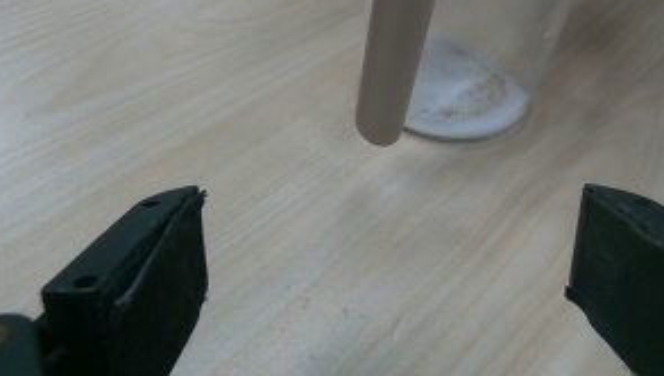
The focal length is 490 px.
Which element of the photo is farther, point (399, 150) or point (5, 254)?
point (399, 150)

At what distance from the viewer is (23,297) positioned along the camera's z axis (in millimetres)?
153

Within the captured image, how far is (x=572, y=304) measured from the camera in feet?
0.53

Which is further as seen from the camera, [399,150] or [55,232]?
[399,150]

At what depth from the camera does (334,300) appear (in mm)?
158

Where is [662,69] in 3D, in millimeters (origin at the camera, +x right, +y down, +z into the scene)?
(176, -63, 252)

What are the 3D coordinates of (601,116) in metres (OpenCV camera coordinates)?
(0.126, -0.033, 0.224)

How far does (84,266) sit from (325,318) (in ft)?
0.31

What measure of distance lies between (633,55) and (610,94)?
4.4cm

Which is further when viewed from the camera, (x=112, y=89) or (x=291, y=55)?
(x=291, y=55)

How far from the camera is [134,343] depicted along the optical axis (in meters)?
0.07

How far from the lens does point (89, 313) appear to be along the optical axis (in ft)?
0.21

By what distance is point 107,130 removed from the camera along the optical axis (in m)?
0.20

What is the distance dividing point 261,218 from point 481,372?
0.289 ft

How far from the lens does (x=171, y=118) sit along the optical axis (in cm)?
20.7

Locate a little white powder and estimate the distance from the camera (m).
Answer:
(465, 100), 0.191 m

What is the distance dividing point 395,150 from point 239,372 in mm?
105

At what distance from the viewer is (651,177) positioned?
20.0 cm
